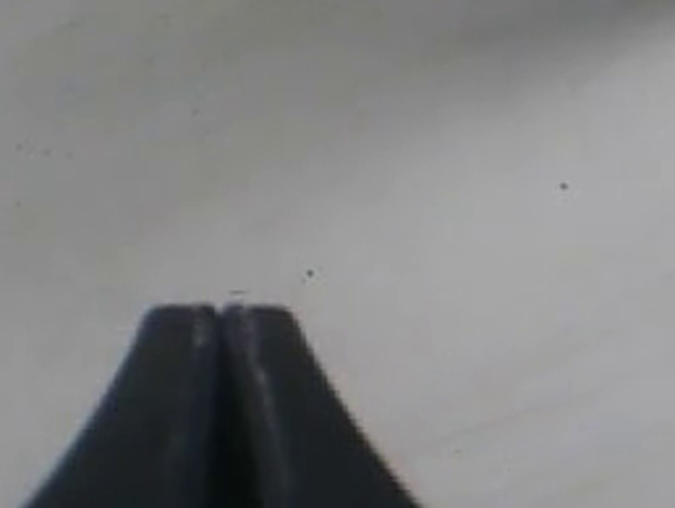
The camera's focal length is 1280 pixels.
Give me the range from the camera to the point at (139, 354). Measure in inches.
Estimated at 4.1 in.
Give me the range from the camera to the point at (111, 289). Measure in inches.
Estimated at 13.3 in.
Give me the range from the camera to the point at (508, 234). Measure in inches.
Estimated at 13.3 in.
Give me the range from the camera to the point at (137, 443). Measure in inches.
Estimated at 3.6 in.
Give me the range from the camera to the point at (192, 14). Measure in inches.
Estimated at 13.4 in.
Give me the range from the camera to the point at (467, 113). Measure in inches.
Estimated at 13.4 in.
